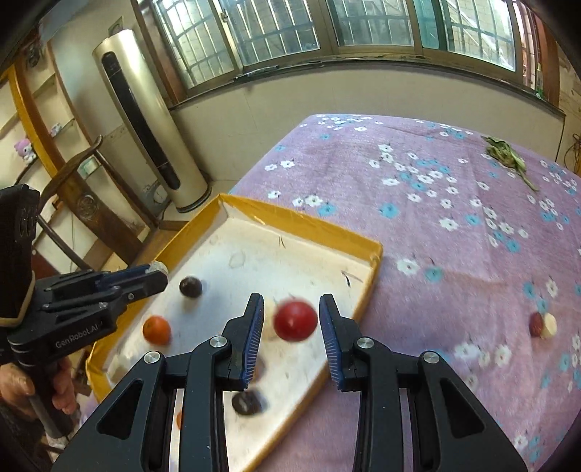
- Of the tower air conditioner at pixel (145,120) and the surface at (250,257), which lies nearer to the camera?
- The surface at (250,257) is in front.
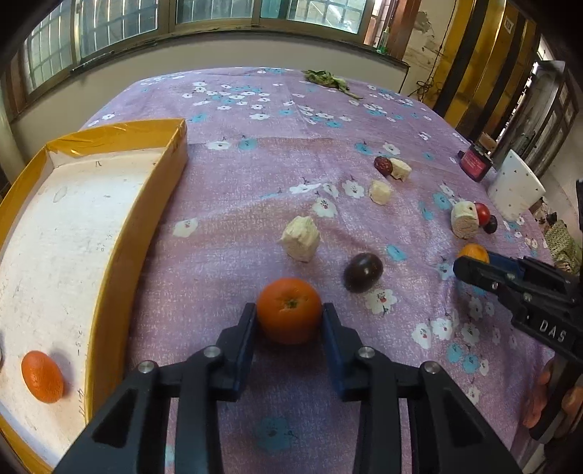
- Of the deep-orange tangerine at pixel (289,309) and the surface at (217,350), which lies nearer to the camera?
- The surface at (217,350) is in front.
